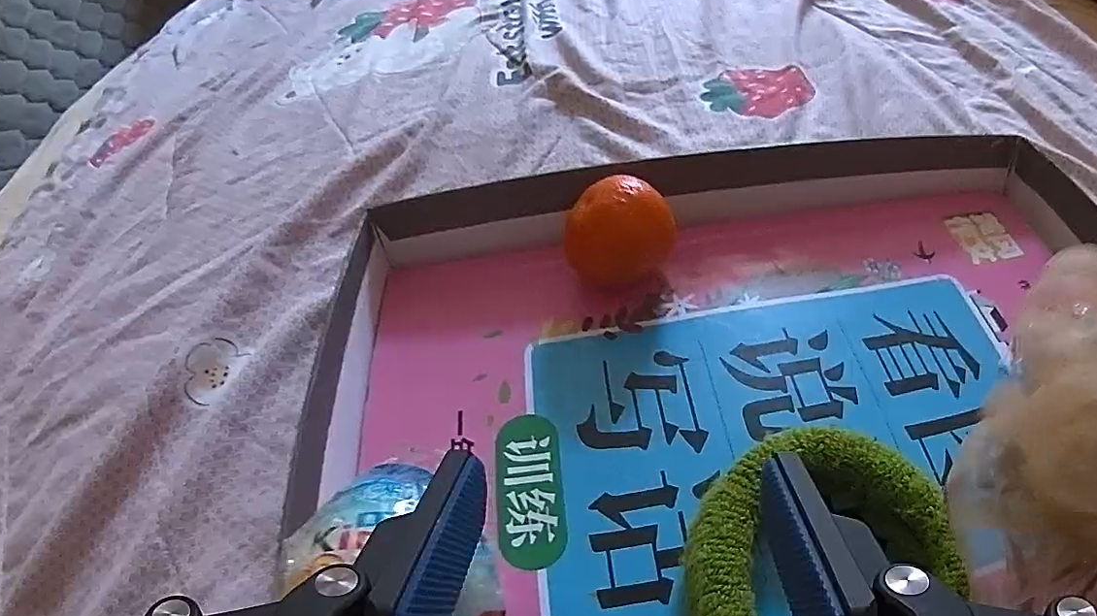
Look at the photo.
(1) If this camera image were flipped horizontally twice, which side of the orange @ x=618, y=233 would the green scrunchie be on: right or left?
Solution: right
(2) If a flashlight at the green scrunchie were aimed straight at the orange @ x=618, y=233, which way across the photo would its beam point, right or left?
Solution: left
